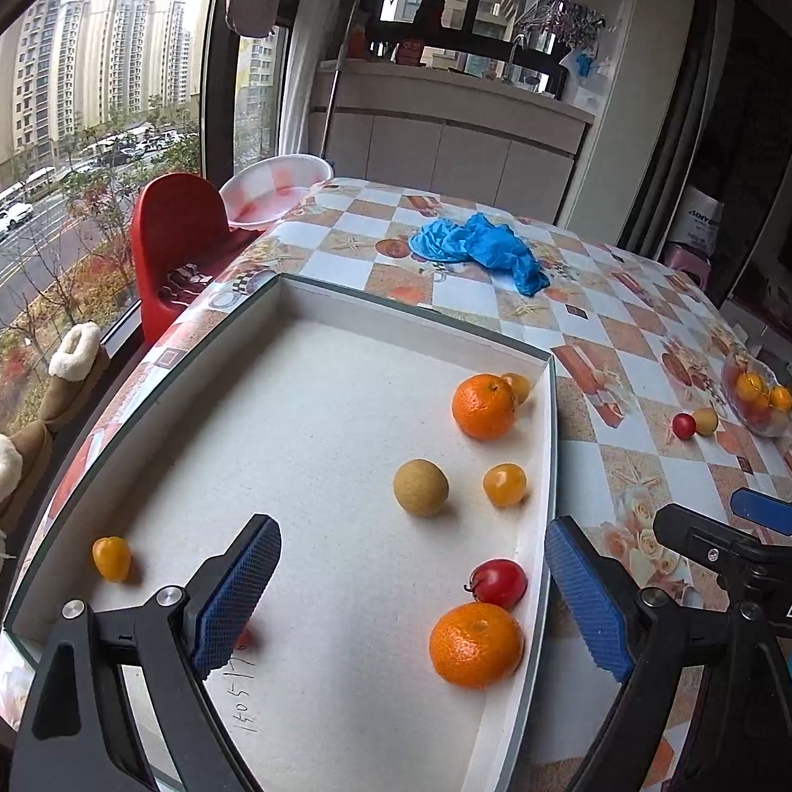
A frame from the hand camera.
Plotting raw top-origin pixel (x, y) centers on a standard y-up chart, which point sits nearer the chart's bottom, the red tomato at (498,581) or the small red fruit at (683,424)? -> the small red fruit
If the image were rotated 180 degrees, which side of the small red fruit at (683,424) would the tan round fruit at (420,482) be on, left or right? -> right
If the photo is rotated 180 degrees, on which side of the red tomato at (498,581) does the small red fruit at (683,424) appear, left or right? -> left
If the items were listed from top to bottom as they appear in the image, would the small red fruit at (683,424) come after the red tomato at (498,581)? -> no
